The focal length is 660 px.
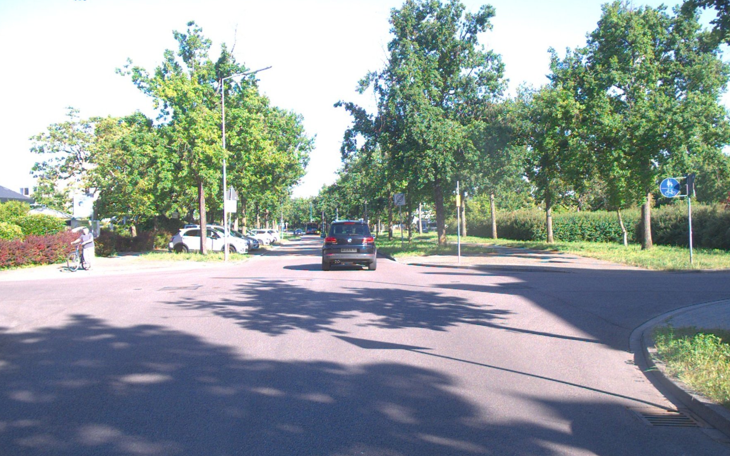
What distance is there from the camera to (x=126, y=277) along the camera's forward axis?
21.3 meters

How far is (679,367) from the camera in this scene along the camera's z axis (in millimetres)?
6444

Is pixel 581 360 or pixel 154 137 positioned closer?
pixel 581 360

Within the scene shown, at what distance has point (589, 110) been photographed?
26851 millimetres

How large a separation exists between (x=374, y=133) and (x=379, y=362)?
2950 centimetres

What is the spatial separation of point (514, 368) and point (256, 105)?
28319mm

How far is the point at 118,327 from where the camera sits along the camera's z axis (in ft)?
34.9

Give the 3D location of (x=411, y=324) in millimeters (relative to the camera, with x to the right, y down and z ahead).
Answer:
(685, 1345, 9695)

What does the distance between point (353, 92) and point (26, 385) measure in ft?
86.9

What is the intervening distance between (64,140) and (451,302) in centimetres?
3773

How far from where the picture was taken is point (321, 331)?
925cm

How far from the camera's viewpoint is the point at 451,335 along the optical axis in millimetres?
8808

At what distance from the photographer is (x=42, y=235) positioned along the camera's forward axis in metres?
33.3

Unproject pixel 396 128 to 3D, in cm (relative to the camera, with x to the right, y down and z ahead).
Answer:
(166, -504, 3527)

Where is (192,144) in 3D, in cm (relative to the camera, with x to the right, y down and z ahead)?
(-825, -380, 3195)

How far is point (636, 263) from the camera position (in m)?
22.6

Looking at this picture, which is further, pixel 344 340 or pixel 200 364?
pixel 344 340

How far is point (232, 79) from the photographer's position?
33.5 m

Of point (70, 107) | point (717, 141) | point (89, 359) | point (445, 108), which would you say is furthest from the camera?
point (70, 107)

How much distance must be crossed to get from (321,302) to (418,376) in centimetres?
620

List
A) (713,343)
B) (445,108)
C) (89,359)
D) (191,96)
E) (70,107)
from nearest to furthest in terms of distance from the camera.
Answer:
(713,343) → (89,359) → (191,96) → (445,108) → (70,107)

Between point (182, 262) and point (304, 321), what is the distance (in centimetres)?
2120

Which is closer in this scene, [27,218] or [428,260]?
[428,260]
